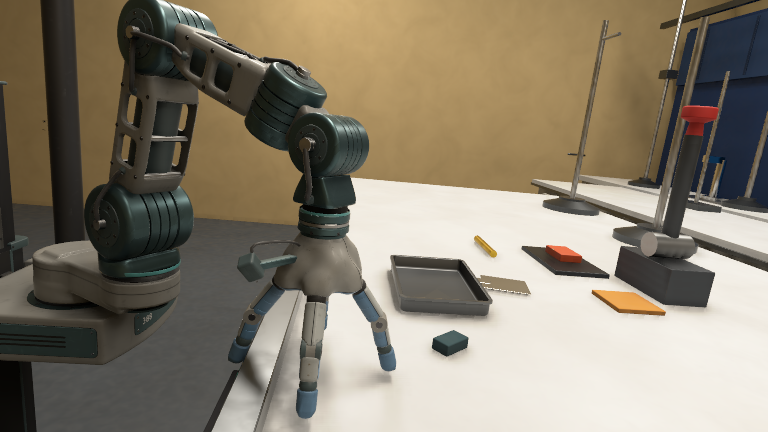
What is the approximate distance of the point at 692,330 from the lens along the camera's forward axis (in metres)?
0.803

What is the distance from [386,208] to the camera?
5.529 feet

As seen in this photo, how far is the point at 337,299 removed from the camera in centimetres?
78.2

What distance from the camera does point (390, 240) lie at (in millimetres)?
1221

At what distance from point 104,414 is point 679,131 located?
235.5cm

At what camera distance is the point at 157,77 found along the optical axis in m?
0.560

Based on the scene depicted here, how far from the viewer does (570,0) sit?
462.1 centimetres

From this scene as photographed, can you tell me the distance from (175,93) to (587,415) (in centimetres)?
66.7

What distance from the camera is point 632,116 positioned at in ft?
16.192

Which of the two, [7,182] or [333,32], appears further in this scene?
[333,32]

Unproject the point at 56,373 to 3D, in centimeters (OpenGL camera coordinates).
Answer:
(-145.4, -69.9, -191.7)

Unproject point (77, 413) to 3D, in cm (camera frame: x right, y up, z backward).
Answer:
(-119.9, -77.3, -168.9)

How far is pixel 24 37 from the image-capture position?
4.338 meters

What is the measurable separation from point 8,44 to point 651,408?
5.934 metres

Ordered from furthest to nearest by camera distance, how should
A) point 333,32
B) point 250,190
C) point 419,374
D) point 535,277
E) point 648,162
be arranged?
point 250,190
point 333,32
point 648,162
point 535,277
point 419,374

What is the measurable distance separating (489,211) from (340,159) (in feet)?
4.859

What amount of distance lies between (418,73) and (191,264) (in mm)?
2983

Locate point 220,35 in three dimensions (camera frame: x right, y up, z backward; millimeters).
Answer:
(-1688, 1864, -4458)

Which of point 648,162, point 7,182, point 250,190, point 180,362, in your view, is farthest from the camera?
point 250,190

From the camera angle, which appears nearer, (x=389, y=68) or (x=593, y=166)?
(x=389, y=68)

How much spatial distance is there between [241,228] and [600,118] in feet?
13.713

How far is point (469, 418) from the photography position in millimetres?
492

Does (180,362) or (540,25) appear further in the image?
(540,25)
